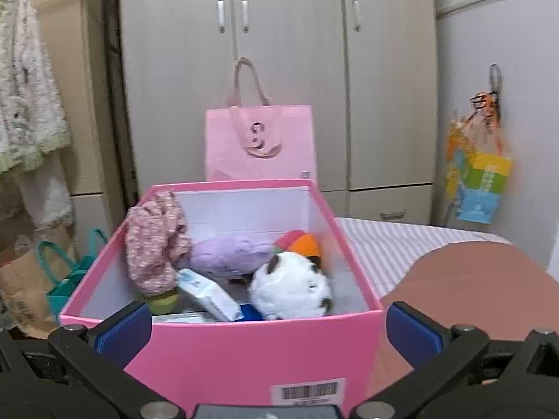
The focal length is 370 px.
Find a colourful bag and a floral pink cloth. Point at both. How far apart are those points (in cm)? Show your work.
Colourful bag: at (256, 142), depth ~ 103.4 cm
Floral pink cloth: at (155, 240), depth ~ 32.6 cm
Gap across the image ~ 25.0 cm
Depth gap = 103.4 - 32.6 = 70.8 cm
Total distance = sqrt(gap across the image**2 + depth gap**2) = sqrt(25.0**2 + 70.8**2) = 75.1 cm
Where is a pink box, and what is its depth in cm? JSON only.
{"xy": [240, 362], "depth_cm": 20.9}
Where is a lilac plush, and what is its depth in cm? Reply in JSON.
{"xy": [235, 255], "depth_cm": 34.3}
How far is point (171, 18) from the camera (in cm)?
97.2
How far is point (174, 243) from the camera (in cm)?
36.0
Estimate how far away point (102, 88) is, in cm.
119.2
